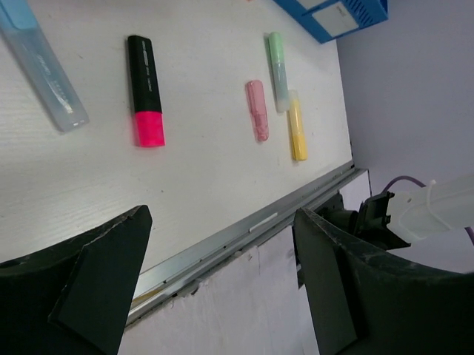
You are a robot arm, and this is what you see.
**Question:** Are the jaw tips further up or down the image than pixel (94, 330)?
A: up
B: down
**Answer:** A: up

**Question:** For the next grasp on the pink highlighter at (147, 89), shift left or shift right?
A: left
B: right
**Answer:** A: left

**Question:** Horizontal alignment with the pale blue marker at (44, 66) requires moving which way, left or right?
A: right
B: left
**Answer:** B: left

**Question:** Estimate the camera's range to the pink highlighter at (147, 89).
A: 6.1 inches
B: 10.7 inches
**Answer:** B: 10.7 inches

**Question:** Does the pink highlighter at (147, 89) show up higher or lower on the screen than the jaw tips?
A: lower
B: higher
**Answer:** B: higher

